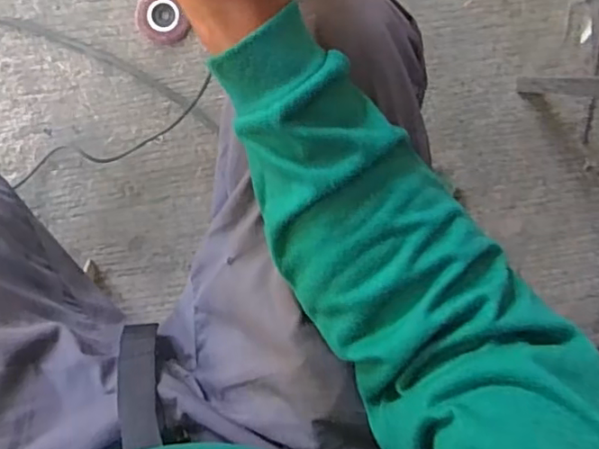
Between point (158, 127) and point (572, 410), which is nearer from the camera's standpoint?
point (572, 410)

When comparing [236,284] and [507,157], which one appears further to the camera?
[507,157]

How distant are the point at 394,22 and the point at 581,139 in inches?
30.92

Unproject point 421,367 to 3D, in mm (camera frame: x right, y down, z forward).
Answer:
(65, 77, 354)

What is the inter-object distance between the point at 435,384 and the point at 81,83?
0.767m

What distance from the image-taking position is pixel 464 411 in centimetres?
32.4

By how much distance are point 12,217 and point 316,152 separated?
349 millimetres

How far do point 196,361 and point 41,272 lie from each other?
6.53 inches

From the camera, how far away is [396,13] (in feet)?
1.270

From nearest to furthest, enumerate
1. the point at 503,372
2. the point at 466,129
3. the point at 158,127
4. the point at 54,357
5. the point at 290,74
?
the point at 290,74
the point at 503,372
the point at 54,357
the point at 158,127
the point at 466,129

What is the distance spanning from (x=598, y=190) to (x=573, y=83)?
19.3 cm

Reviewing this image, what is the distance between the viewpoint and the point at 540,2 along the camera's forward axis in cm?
98.4

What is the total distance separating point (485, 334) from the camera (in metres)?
0.341

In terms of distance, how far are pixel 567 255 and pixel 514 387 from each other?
86.0 centimetres

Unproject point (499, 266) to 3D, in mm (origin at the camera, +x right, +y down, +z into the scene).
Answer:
(113, 21, 364)

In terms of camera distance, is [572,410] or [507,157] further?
[507,157]

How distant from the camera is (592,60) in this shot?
1026mm

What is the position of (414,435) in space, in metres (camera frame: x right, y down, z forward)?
(0.059, 0.111, 0.347)

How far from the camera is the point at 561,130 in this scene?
1045 millimetres

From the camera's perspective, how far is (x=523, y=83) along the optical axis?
1022 mm

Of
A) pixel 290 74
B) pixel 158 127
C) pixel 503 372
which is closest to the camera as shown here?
pixel 290 74

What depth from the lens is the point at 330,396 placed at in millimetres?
405

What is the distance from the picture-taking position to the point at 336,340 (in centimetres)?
37.1
